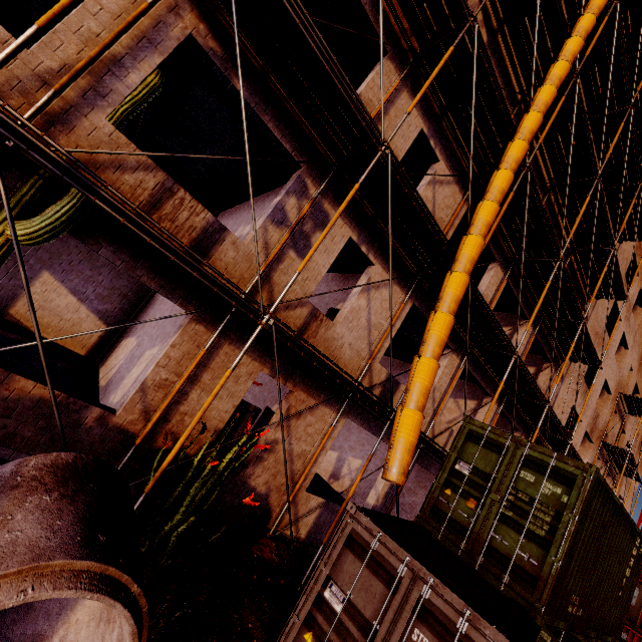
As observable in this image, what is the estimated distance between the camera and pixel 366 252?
8.53 meters

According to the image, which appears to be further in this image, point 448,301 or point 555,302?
point 555,302

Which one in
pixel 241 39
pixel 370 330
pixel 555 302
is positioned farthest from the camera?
pixel 555 302

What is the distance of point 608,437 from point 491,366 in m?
21.5

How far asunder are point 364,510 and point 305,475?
3.22 meters

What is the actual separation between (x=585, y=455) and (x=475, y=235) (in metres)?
25.3

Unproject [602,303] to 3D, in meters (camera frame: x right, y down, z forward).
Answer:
(17.31, -1.08, 19.75)

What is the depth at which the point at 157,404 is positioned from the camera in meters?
6.14

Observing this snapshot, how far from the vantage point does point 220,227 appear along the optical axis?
6.32 meters

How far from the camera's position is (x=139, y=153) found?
17.3ft

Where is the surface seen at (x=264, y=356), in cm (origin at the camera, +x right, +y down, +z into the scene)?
(-128, 81, 727)

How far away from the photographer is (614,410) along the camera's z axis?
979 inches

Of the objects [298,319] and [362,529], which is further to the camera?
[298,319]

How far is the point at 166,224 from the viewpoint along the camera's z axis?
19.0 ft

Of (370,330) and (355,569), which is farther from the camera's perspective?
(370,330)

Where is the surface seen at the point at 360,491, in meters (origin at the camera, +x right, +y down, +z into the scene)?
(1.92, 8.22, 15.52)

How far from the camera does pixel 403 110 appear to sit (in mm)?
8570

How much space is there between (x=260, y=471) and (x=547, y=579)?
5665mm

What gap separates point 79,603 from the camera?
2.42 m

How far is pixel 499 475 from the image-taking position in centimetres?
637

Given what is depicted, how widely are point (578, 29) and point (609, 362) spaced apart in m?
21.8

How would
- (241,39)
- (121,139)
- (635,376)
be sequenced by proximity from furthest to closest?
(635,376), (241,39), (121,139)

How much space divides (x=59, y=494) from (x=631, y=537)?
11.1m
